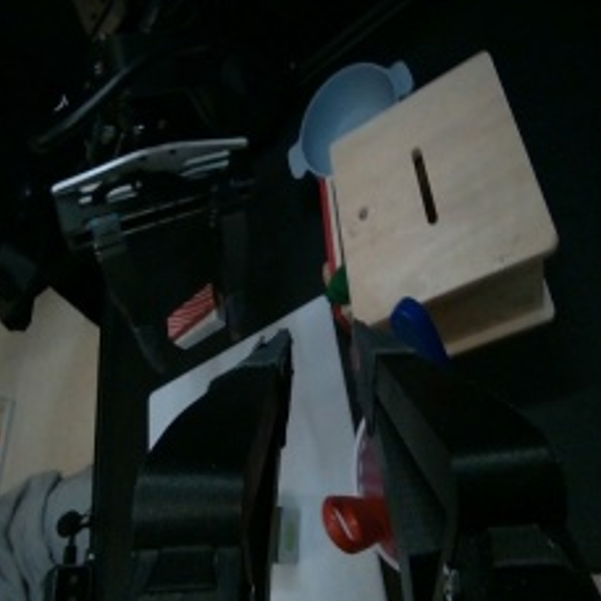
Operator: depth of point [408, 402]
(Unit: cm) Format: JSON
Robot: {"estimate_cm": 9.0}
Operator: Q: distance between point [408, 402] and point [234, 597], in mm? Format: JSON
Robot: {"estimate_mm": 46}
